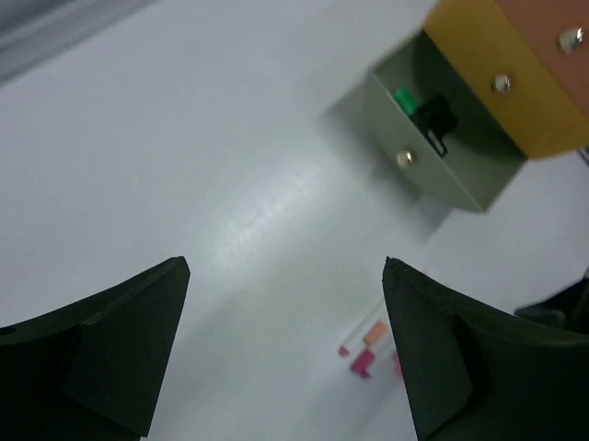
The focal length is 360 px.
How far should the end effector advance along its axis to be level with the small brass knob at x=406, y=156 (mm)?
roughly 254 millimetres
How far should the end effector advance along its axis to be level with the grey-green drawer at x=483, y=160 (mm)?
roughly 294 millimetres
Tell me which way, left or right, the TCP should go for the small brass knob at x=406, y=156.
right
